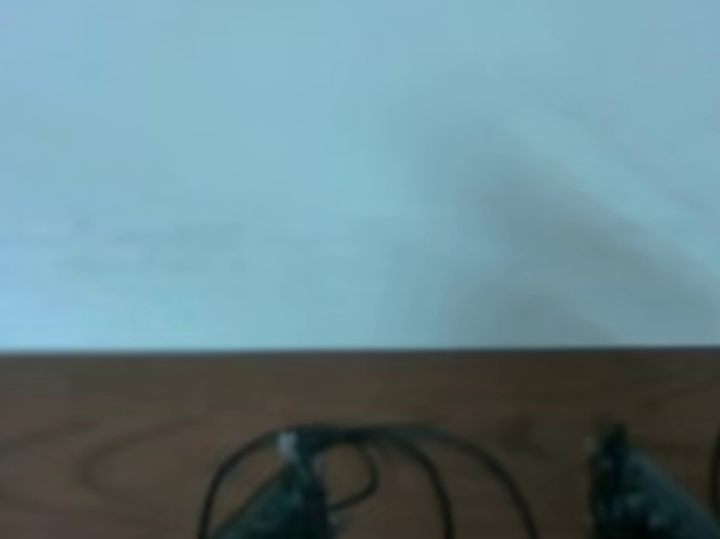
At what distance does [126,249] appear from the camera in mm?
468

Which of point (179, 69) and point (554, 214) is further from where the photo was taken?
point (554, 214)

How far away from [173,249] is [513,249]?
0.237 m

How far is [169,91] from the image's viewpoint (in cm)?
36.6

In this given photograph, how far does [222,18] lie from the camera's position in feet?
1.088

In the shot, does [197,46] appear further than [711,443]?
No

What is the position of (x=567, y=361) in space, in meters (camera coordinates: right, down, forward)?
(0.183, 0.081, 0.540)

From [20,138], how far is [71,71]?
0.064m

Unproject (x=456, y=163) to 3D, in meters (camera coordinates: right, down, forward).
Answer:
(0.059, -0.064, 0.386)

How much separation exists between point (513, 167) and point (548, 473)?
9.67 inches

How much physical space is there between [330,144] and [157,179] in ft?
0.373

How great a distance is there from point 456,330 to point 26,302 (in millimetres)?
335

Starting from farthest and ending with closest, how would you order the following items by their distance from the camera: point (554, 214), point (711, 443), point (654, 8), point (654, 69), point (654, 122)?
point (711, 443)
point (554, 214)
point (654, 122)
point (654, 69)
point (654, 8)

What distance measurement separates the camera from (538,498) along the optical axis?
1.524 ft

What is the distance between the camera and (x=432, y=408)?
0.522 metres

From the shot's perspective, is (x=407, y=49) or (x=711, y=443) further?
(x=711, y=443)

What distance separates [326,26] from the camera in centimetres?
32.8

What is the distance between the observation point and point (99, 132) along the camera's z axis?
1.285 ft

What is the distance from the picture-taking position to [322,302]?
50.1 centimetres

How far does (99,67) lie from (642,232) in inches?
13.58

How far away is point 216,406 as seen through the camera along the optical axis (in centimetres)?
54.3

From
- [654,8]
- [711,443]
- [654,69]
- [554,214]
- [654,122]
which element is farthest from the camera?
[711,443]

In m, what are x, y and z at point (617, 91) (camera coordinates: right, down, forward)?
(0.142, -0.099, 0.338)
